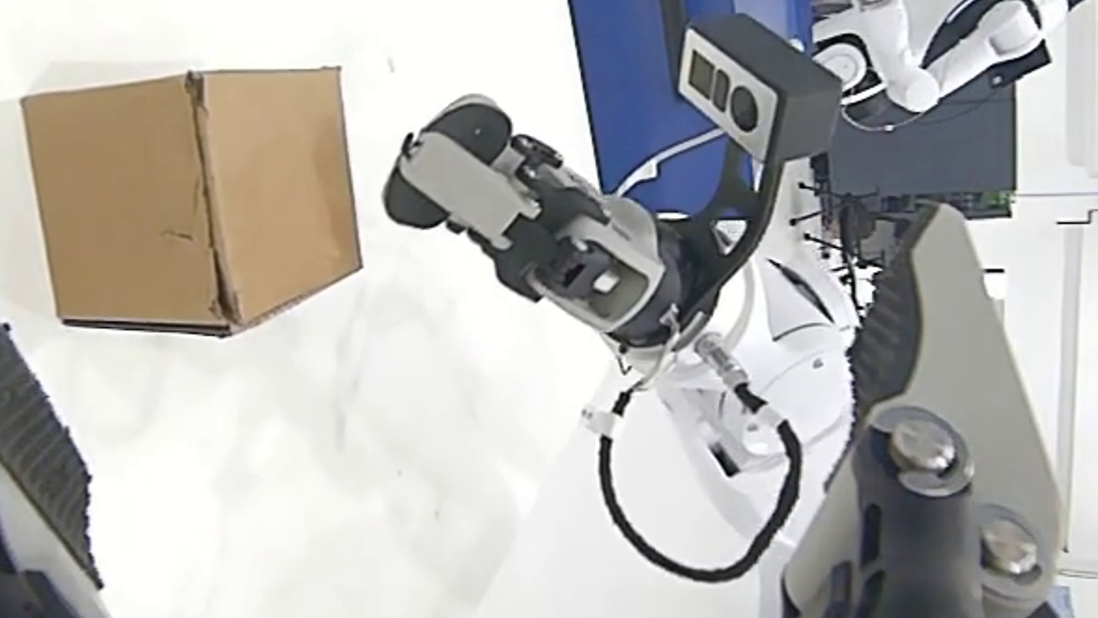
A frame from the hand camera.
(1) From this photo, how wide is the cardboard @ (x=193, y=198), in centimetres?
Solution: 10.9 cm
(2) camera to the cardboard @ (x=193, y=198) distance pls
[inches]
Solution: 11.1 in
